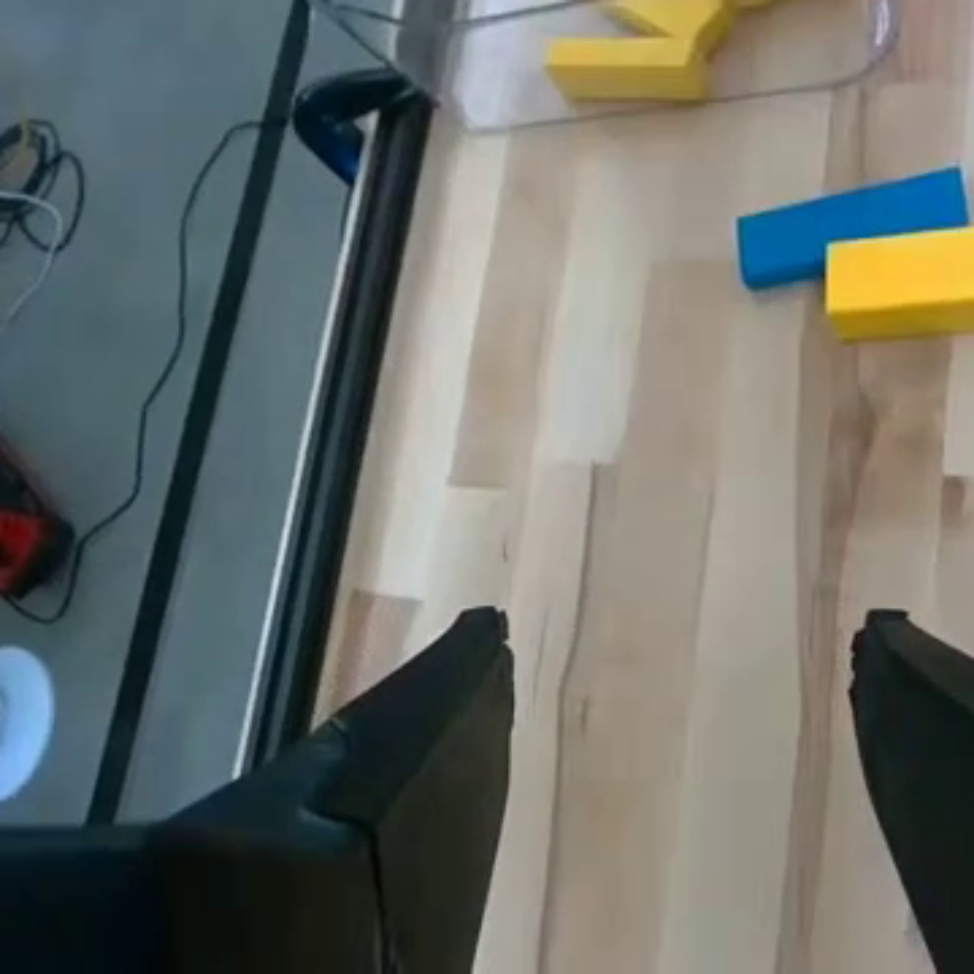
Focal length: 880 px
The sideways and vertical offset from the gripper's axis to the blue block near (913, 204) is 11 cm right and 5 cm up.
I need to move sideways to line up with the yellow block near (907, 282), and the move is 10 cm right.
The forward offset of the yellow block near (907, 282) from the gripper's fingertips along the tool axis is 24 cm.
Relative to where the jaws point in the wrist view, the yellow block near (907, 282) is 2 cm up.
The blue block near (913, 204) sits 34 cm from the camera.
